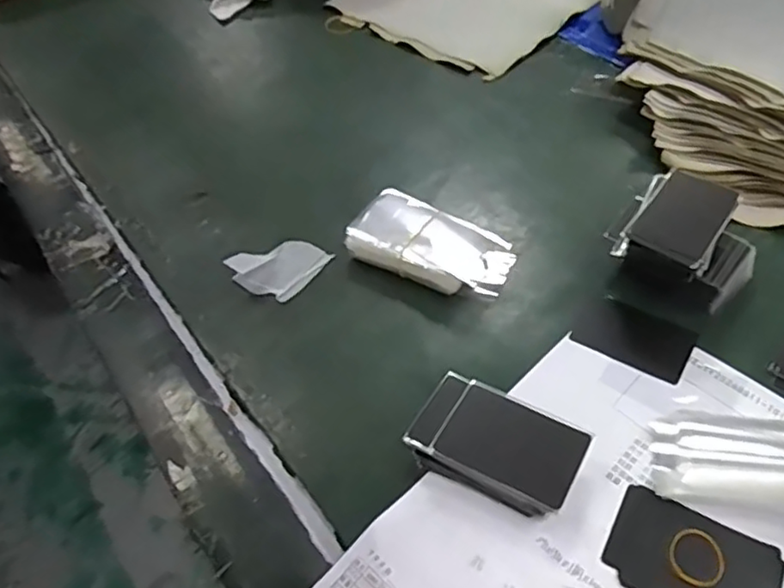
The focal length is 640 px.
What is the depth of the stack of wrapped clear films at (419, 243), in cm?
52.9
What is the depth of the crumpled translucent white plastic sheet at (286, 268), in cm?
52.2
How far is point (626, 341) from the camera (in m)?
0.482
